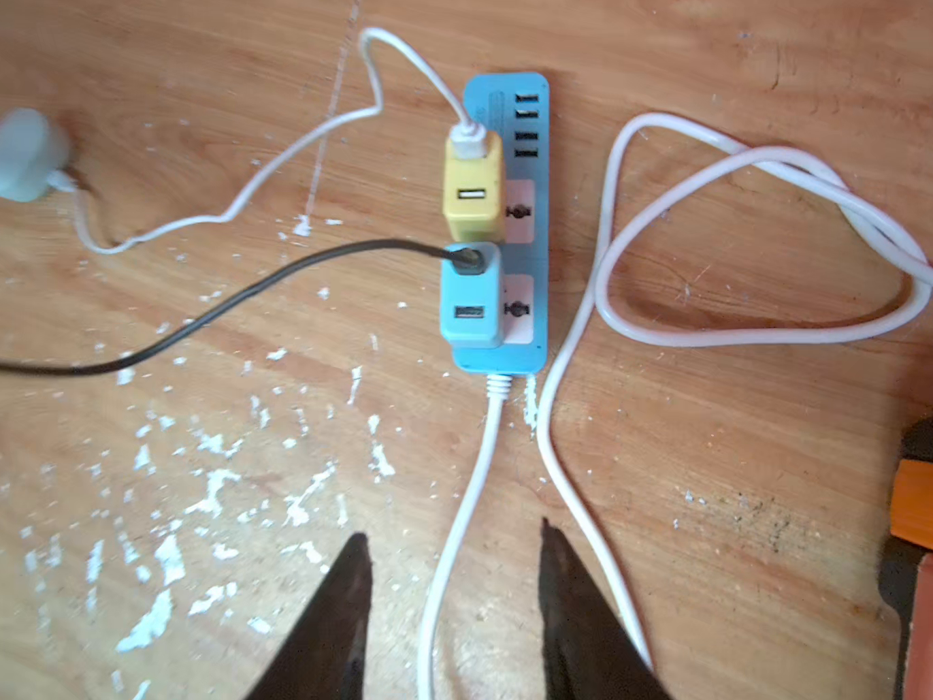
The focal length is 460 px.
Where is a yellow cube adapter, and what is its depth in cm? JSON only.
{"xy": [473, 177], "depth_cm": 20.6}
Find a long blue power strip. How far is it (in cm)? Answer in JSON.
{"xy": [505, 100], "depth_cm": 26.2}
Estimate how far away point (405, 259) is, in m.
0.283
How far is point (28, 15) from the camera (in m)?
0.363
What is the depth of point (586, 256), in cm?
26.9
